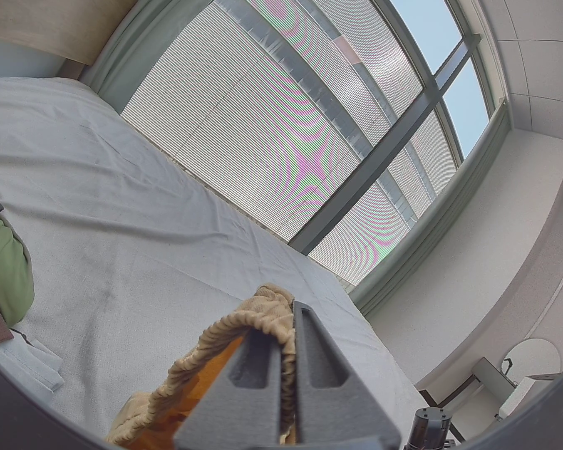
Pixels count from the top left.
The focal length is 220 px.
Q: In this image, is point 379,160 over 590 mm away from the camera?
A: Yes.
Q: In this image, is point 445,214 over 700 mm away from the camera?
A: Yes.
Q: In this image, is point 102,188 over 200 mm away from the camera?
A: Yes.
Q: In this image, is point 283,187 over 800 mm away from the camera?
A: Yes.
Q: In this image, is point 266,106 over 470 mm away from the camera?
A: Yes.
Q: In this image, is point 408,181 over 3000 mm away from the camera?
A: No.
